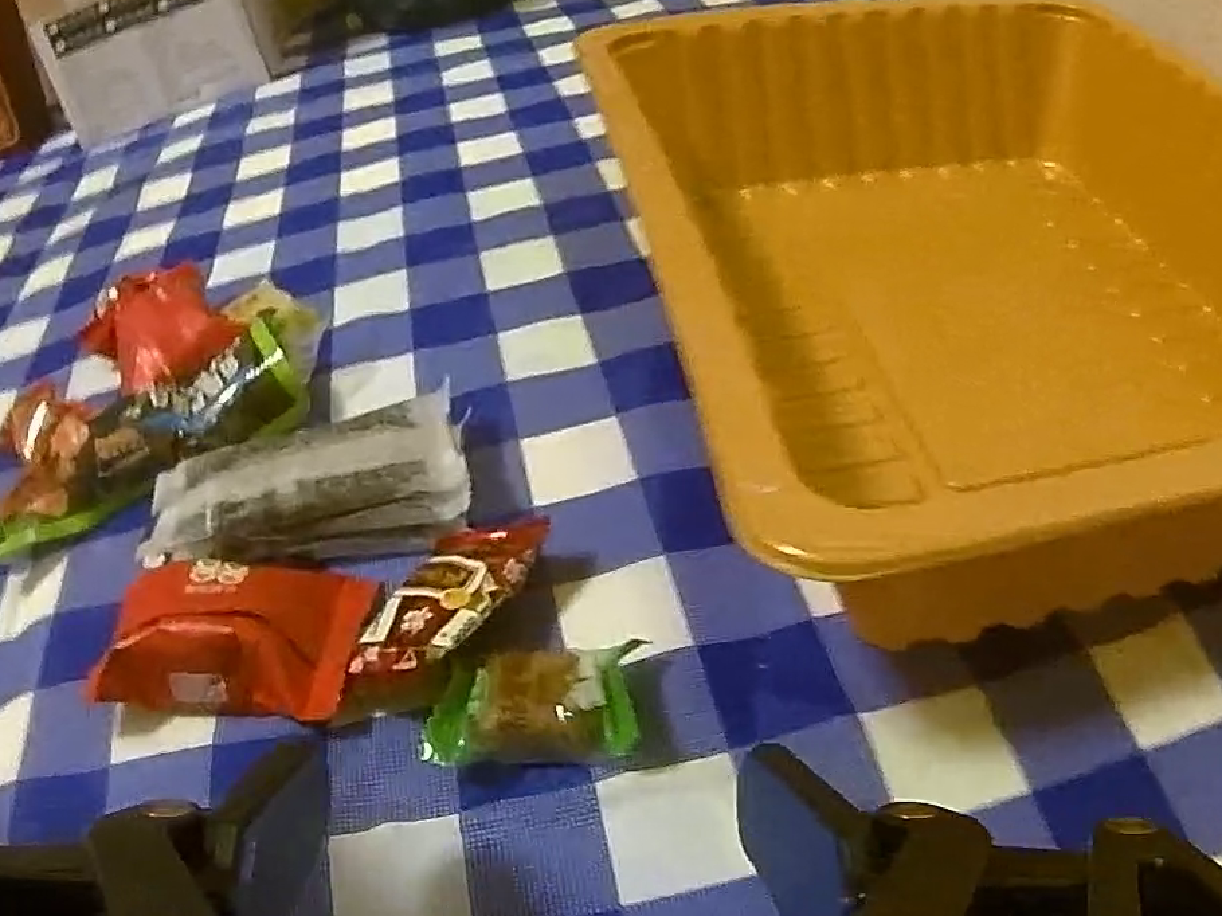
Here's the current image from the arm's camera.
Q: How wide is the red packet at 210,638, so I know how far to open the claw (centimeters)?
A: Close to 3.4 centimeters.
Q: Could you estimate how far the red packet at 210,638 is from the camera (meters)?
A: The red packet at 210,638 sits about 0.216 meters away.
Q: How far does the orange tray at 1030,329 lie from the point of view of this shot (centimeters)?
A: Estimated at 27.7 centimeters.
